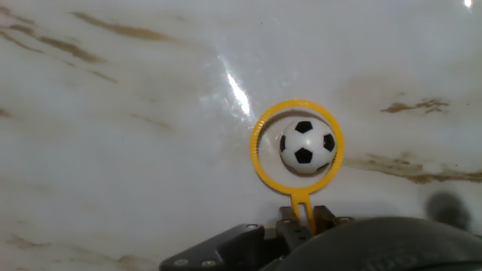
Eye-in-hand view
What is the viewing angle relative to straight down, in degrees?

4

